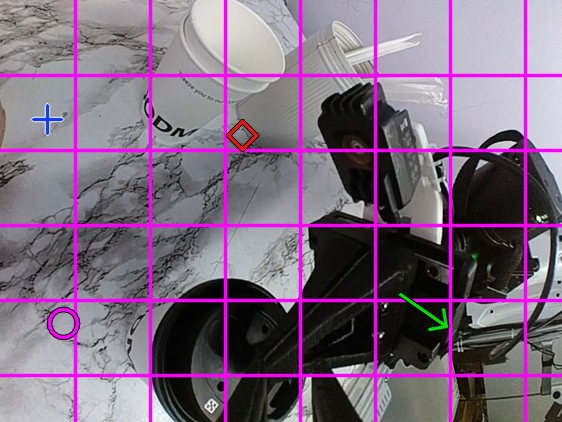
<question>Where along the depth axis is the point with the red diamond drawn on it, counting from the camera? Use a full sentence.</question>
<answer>The distance between the lens and the point with the red diamond drawn on it is 34.6 cm.</answer>
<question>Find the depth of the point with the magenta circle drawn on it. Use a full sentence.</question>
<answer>The z-distance from the camera to the point with the magenta circle drawn on it is 16.1 cm.</answer>
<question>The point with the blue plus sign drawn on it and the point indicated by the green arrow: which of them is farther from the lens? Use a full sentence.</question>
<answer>Checking the point with the blue plus sign drawn on it against the point indicated by the green arrow, the farther from the camera turns out to be the point with the blue plus sign drawn on it.</answer>
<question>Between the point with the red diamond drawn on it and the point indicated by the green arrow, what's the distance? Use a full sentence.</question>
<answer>Going straight from the point with the red diamond drawn on it to the point indicated by the green arrow covers 29.7 cm.</answer>
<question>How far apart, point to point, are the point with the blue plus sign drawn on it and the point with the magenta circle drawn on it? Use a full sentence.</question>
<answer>The point with the blue plus sign drawn on it and the point with the magenta circle drawn on it are 16.3 cm apart.</answer>
